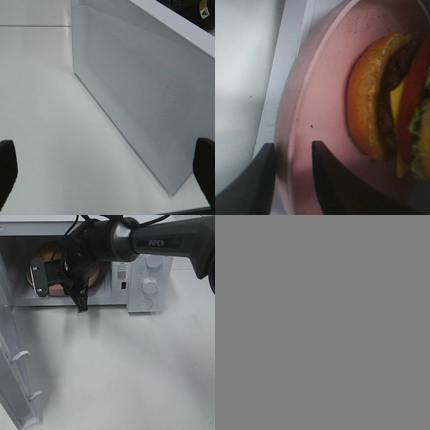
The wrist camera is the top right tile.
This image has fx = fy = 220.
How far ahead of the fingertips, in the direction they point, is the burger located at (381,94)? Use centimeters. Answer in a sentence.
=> The remaining forward travel before the fingers are even with the burger located at (381,94) is 5.8 cm.
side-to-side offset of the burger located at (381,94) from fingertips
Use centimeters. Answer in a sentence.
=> The left/right gap between the gripper fingers and the burger located at (381,94) measures 6.9 cm to the right.
